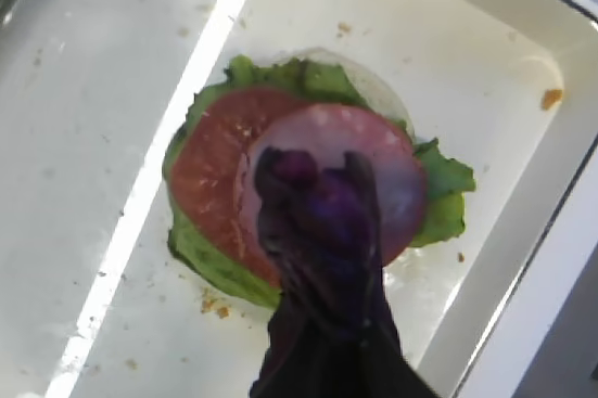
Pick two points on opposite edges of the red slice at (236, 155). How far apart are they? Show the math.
Actual span ≈ 5.8 cm
Edge pixels: (221, 249), (247, 88)
Apparent span = √((247 − 221)² + (249 − 88)²) = 163 px
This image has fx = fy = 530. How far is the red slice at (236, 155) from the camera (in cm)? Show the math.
Depth = focal length × actual span ÷ apparent span = 530 × 5.8 ÷ 163 = 18.9 cm
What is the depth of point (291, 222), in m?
0.11
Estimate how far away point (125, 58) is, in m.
0.20
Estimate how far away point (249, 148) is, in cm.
18.7
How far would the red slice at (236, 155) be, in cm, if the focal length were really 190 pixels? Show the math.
Depth = focal length × actual span ÷ apparent span = 190 × 5.8 ÷ 163 = 6.8 cm
